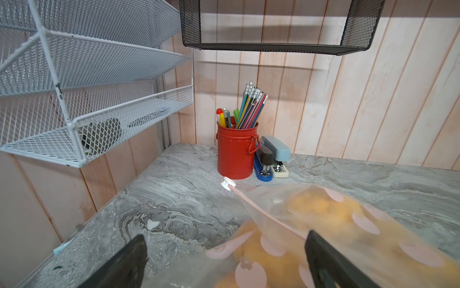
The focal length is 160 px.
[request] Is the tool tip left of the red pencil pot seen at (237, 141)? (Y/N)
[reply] Y
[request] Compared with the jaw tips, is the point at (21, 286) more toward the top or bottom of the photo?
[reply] bottom
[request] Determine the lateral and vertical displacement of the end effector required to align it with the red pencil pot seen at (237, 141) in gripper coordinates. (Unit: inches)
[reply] right: 0.9; down: 2.1
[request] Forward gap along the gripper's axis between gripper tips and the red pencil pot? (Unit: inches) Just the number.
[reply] 9.4
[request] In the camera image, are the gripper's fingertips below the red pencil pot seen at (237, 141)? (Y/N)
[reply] Y
